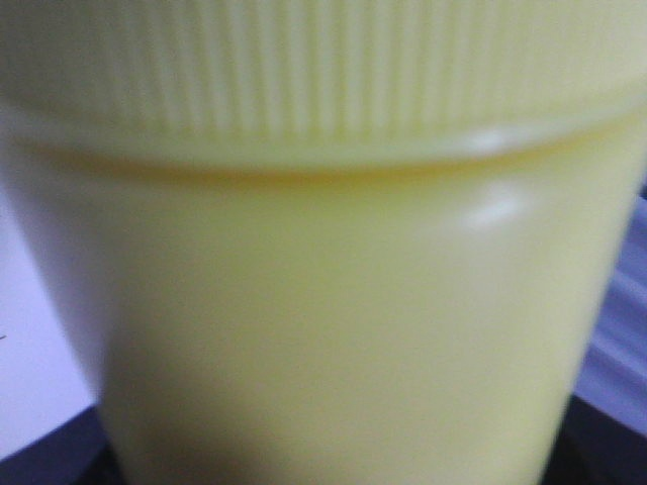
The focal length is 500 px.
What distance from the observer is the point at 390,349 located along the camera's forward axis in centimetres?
7.4

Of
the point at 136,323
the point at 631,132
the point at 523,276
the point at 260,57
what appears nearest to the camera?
the point at 136,323

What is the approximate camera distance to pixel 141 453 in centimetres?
6.6

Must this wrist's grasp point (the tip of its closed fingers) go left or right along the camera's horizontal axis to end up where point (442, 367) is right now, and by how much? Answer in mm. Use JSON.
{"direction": "right", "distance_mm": 17}

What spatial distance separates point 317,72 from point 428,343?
1.93 inches

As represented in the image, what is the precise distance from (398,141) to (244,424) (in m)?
0.080

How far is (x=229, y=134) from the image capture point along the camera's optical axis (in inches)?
3.37

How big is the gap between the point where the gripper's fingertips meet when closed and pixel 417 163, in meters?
0.060

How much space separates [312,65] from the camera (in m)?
0.084

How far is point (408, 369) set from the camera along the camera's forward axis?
0.077m

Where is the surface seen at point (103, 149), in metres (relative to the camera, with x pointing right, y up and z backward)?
(-0.040, 0.015, -0.092)

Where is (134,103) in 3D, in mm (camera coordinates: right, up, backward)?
(-32, 22, -87)

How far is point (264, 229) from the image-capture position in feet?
0.202

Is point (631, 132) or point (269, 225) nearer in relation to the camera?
point (269, 225)

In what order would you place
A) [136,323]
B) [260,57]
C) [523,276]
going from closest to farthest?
[136,323] < [260,57] < [523,276]

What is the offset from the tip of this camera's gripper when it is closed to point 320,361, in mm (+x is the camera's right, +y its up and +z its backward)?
(-3, 18, 63)

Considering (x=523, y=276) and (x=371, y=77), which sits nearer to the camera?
(x=371, y=77)

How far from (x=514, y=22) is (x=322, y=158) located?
0.054m

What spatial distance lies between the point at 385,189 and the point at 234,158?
27 millimetres

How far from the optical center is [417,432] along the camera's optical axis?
74 mm

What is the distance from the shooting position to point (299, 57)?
83 millimetres

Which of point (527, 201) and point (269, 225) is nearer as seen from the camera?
point (269, 225)

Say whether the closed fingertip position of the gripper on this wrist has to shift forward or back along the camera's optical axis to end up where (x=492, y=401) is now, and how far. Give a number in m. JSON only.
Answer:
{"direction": "back", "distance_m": 0.040}

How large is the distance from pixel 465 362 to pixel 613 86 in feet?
0.426

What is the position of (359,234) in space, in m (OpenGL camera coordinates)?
(0.005, -0.001, -0.066)

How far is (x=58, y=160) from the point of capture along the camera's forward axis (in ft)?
0.329

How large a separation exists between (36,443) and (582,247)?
206mm
